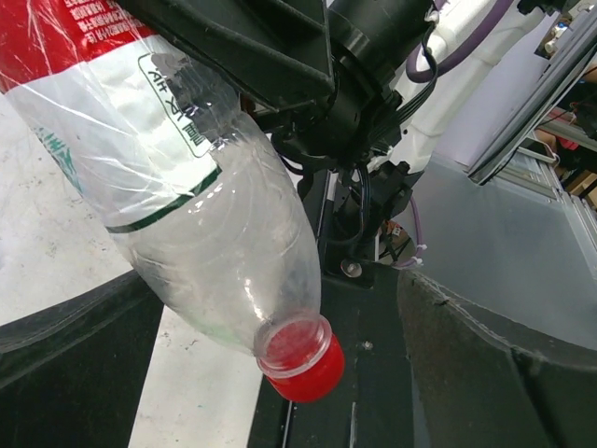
Between the surface at (81, 77) and the surface at (395, 410), the one that comes first in depth is the surface at (81, 77).
In terms of distance to the camera, between the surface at (8, 400) and the surface at (187, 410) the larger belongs to the surface at (187, 410).
The depth of the surface at (378, 101) is 28 centimetres.
The surface at (456, 234) has a depth from the camera of 67 centimetres.
